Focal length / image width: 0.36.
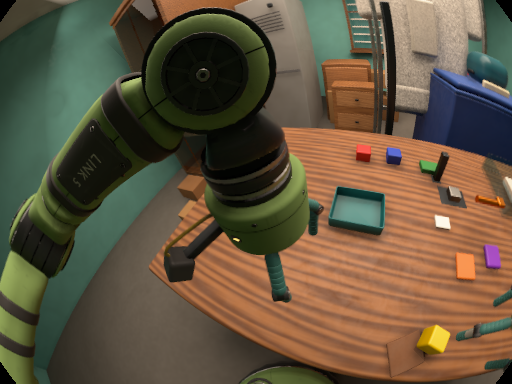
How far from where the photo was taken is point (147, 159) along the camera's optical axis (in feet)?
0.308

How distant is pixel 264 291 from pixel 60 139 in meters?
2.222

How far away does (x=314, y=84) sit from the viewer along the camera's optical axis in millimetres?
2058

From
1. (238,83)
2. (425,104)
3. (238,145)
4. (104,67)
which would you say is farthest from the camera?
(104,67)

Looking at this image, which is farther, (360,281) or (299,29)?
(299,29)

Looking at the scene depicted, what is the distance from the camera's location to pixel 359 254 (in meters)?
0.407

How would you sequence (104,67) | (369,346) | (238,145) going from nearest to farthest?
(238,145), (369,346), (104,67)

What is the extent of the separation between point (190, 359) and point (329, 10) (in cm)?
467.4

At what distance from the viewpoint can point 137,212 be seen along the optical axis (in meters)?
2.038

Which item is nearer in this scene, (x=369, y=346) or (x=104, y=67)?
(x=369, y=346)

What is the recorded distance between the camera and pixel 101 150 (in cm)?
8.1

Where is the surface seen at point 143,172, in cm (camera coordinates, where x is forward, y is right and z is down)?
(204.5, -143.0, -24.8)

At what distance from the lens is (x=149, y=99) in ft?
0.228

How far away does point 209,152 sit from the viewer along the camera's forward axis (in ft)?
0.310

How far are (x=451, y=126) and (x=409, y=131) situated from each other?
61.42 inches

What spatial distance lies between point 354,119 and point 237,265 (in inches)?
85.69

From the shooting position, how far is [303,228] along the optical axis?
148mm

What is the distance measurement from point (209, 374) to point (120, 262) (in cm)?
150.1

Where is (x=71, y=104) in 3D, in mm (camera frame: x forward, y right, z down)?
(1056, -1892, -897)

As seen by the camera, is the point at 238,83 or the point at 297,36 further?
the point at 297,36

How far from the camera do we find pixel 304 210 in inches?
5.43

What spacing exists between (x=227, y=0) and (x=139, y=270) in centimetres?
293.5

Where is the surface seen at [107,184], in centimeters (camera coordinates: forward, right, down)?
(9.9, -10.3, -0.5)
